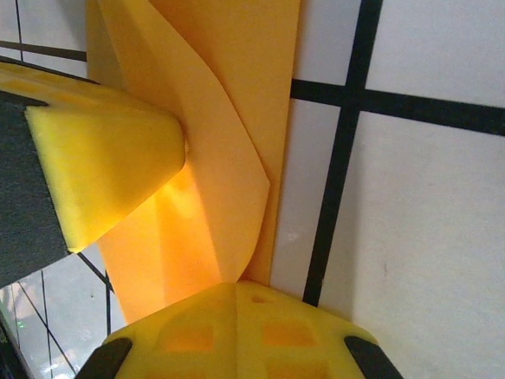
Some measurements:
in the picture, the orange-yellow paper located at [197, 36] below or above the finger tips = above
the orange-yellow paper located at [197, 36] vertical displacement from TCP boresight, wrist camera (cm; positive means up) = 6
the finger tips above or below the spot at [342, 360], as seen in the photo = above
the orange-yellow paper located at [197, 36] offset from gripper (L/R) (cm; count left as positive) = 1
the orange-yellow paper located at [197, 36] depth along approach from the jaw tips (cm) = 3
